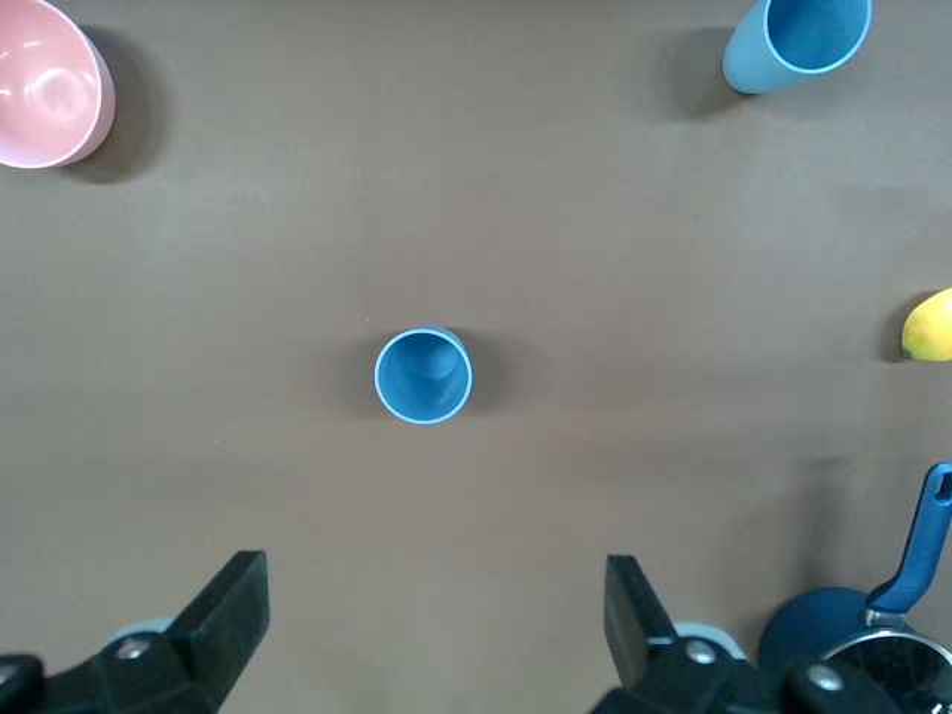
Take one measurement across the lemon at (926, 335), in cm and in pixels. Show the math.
Actual size ≈ 5.7 cm
Endpoints: (926, 299), (926, 360)
Apparent size = 360 − 299 = 61 px
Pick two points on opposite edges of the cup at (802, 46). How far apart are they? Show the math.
Actual size ≈ 10.1 cm
Endpoints: (728, 46), (859, 46)
Apparent size = 859 − 728 = 131 px
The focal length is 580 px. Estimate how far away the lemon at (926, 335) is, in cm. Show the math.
Distance from the camera = focal length × actual size ÷ apparent size = 580 × 5.7 ÷ 61 = 54.2 cm
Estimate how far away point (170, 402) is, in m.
0.576
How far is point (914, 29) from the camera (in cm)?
51.3
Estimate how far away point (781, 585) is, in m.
0.619
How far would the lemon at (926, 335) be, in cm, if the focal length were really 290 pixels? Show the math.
Distance from the camera = focal length × actual size ÷ apparent size = 290 × 5.7 ÷ 61 = 27.1 cm
